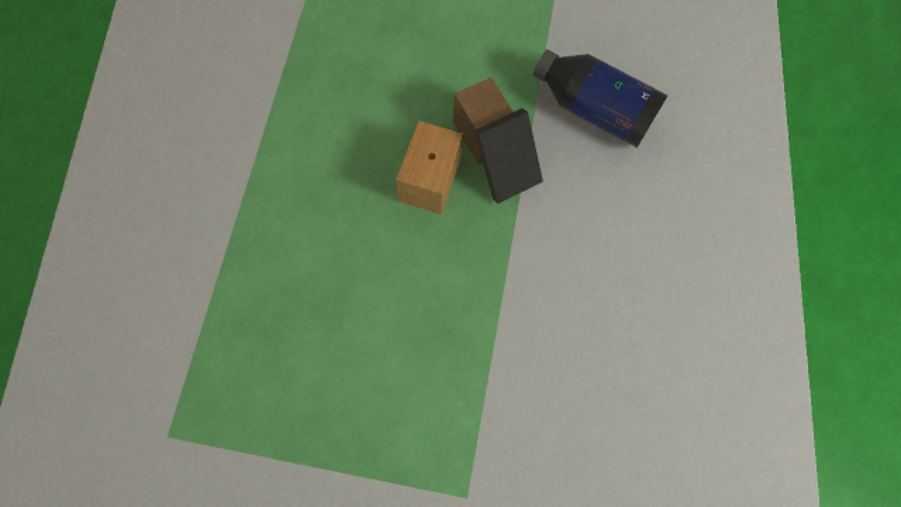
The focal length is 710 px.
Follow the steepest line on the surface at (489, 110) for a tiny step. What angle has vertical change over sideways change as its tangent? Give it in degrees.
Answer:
roughly 0 deg
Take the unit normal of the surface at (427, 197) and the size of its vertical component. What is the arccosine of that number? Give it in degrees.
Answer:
roughly 90 deg
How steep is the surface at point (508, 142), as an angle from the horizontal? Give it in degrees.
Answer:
roughly 54 deg
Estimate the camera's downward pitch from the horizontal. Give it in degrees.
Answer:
roughly 71 deg
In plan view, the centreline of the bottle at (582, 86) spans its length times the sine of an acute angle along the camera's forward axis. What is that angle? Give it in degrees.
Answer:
roughly 32 deg
